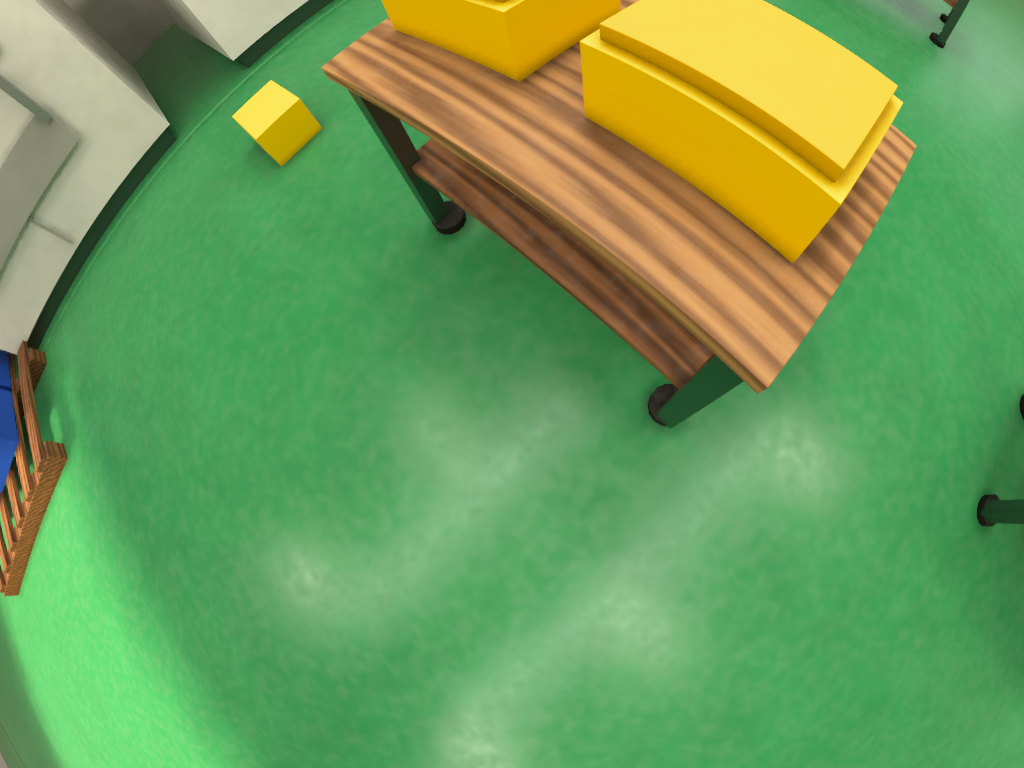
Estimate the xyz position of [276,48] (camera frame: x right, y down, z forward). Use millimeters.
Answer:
(-1500, -2137, 2075)

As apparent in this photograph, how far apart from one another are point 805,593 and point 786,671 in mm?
262

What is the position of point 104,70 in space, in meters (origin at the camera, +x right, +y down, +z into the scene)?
(-2.215, -1.704, 1.326)

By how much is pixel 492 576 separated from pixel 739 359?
998 millimetres

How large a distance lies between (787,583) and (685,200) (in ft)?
3.778

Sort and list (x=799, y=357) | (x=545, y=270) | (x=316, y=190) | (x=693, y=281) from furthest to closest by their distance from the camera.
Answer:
(x=316, y=190) > (x=799, y=357) > (x=545, y=270) > (x=693, y=281)

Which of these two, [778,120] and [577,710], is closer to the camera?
[778,120]

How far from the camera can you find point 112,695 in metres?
1.377

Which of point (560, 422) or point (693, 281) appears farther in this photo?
point (560, 422)

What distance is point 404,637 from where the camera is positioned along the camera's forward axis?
1.254 metres

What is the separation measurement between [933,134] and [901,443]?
1.590 m

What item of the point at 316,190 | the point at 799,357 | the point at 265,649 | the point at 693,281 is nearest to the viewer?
the point at 693,281

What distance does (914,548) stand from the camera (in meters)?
1.022

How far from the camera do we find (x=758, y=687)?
1038 mm

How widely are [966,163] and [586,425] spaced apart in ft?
7.578

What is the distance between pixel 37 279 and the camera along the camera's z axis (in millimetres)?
1727

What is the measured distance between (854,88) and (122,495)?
2.751 m

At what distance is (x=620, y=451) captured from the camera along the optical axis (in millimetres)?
1271

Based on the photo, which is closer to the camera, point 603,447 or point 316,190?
point 603,447

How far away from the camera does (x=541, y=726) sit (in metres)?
1.126

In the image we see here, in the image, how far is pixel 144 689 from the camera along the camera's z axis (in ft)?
4.445

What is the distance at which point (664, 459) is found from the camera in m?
1.245

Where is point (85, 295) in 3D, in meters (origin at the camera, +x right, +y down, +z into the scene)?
(-2.693, -0.559, 1.944)
